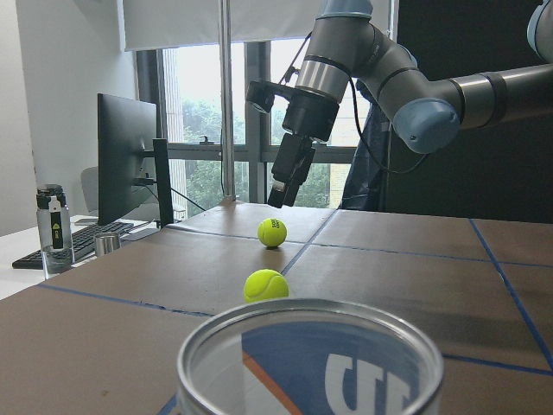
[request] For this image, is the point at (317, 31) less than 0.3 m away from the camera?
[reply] No
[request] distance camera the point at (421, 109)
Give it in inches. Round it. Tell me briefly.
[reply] Measured from the camera, the point at (421, 109) is 21 in away.
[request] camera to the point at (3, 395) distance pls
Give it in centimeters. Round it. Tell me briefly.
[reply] The estimated depth of the point at (3, 395) from the camera is 43 cm.
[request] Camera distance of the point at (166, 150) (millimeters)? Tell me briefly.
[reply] From the viewpoint of this photo, the point at (166, 150) is 1222 mm away.
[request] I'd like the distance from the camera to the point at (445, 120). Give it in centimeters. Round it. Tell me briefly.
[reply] The point at (445, 120) lies at roughly 52 cm from the camera.
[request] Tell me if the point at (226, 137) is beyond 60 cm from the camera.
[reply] Yes
